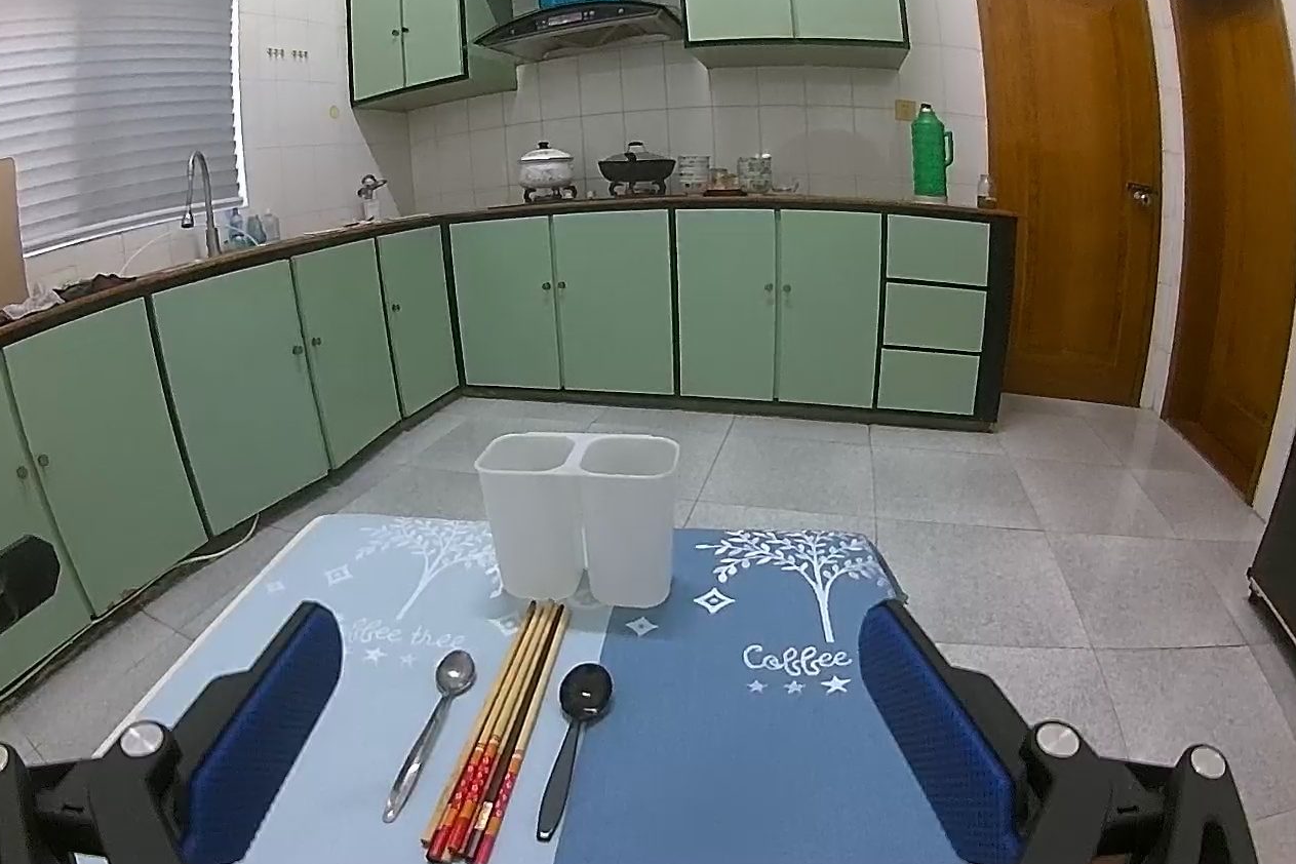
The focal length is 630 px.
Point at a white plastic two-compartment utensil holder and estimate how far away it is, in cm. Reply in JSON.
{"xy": [567, 501], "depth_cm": 46.1}
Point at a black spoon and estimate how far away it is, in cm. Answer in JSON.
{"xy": [585, 692], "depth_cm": 38.9}
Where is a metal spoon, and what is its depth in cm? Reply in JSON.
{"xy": [454, 677], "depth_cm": 41.1}
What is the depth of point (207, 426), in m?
1.438
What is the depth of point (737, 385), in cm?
223.5
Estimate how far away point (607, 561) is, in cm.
47.8
